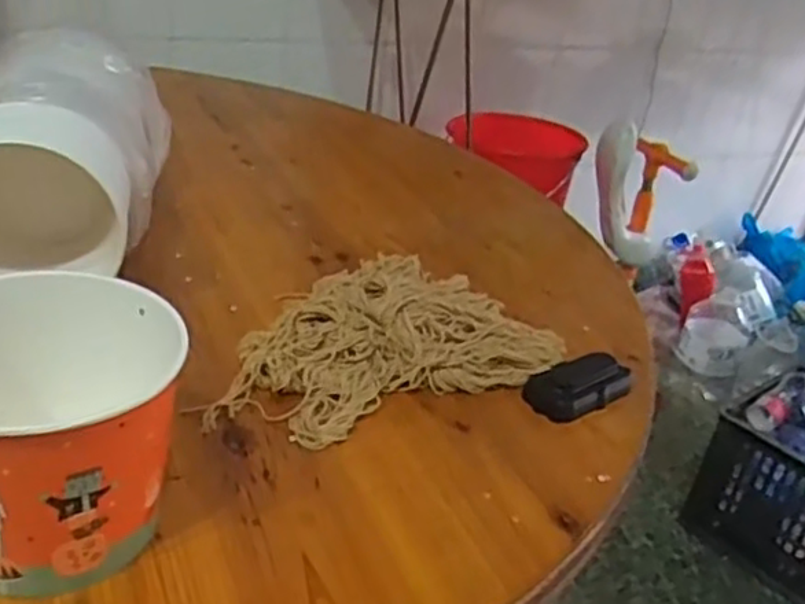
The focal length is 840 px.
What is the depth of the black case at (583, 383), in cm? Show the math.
Endpoints: (530, 407), (626, 366)
True size ≈ 9.1 cm
Size in pixels = √((626 - 530)² + (407 - 366)²) = 104 px
Distance from the camera = focal length × true size / size in pixels = 840 × 9.1 / 104 = 73.5 cm
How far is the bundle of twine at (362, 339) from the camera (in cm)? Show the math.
Endpoints: (204, 428), (532, 325)
True size ≈ 30.9 cm
Size in pixels = √((532 - 204)² + (428 - 325)²) = 344 px
Distance from the camera = focal length × true size / size in pixels = 840 × 30.9 / 344 = 75.5 cm
